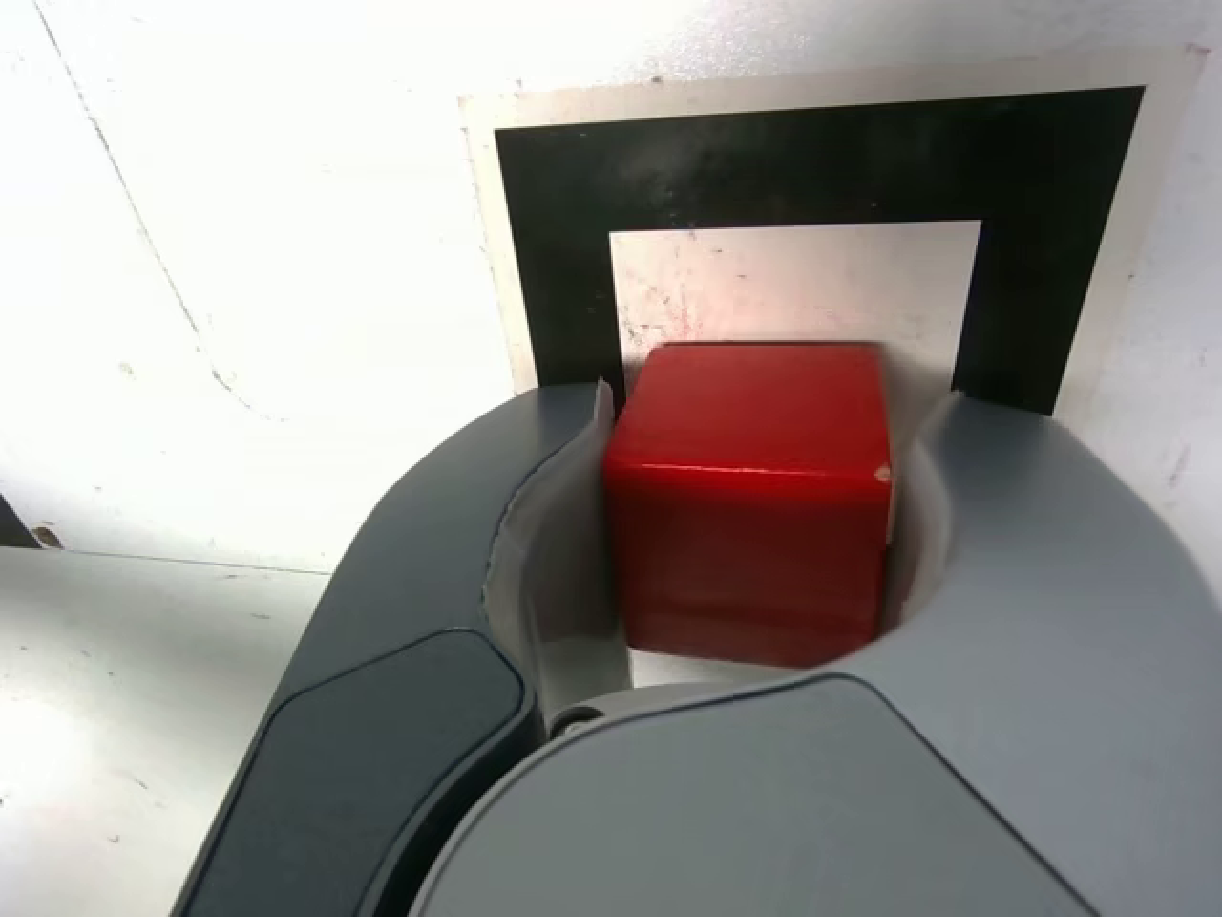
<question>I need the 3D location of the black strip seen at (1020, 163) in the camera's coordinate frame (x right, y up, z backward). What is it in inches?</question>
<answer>(2.5, 1.8, -4.4)</answer>
